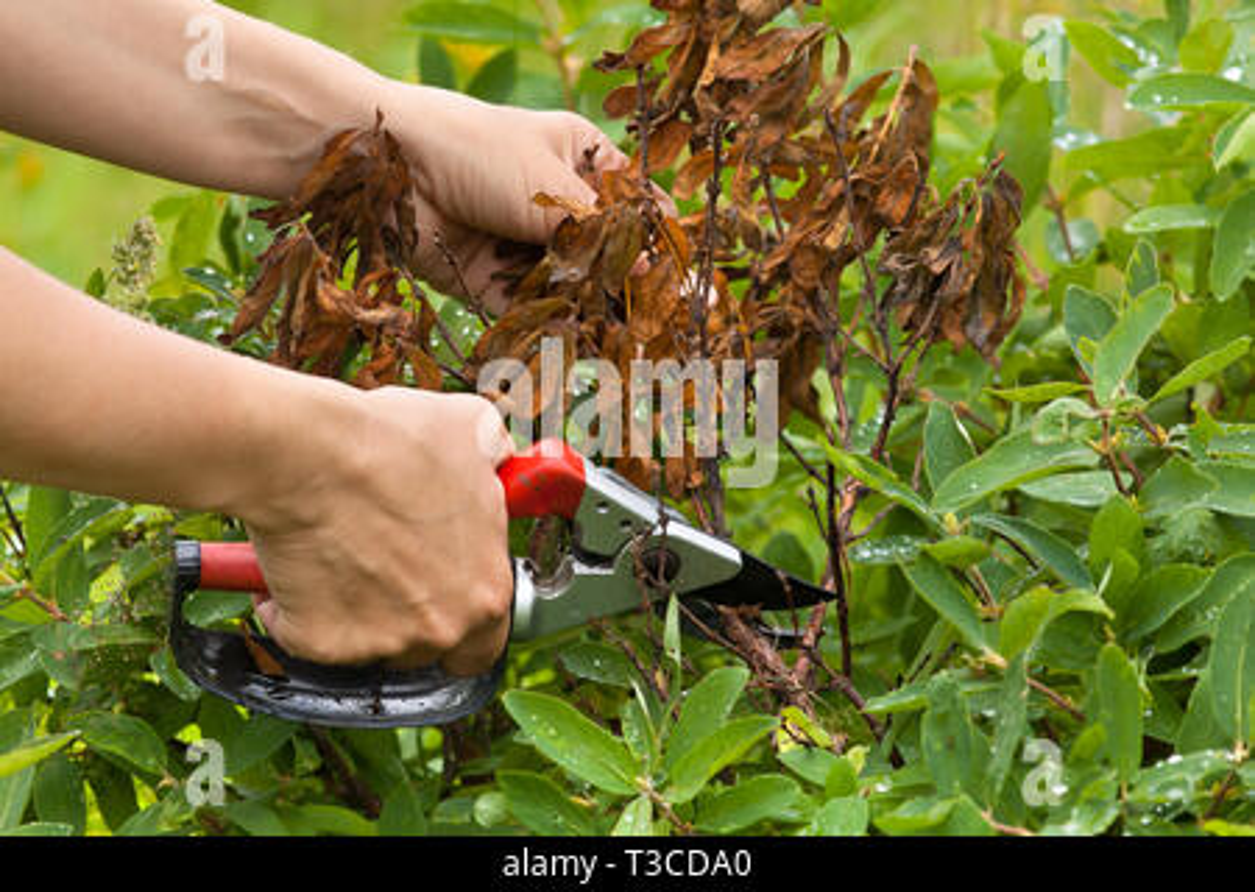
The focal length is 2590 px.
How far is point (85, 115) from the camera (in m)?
0.907
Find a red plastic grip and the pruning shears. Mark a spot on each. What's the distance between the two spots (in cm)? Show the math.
Red plastic grip: pixel (522, 500), depth ≈ 81.5 cm
Pruning shears: pixel (545, 603), depth ≈ 83.2 cm
Difference in the image plane ≈ 3.4 cm
Depth difference = 83.2 - 81.5 = 1.7 cm
Total distance = sqrt(difference in the image plane^2 + depth difference^2) = sqrt(3.4^2 + 1.7^2) = 3.8 cm
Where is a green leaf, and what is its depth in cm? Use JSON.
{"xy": [1008, 469], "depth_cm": 78.1}
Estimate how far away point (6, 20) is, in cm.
88.1
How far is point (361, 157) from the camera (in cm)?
84.9
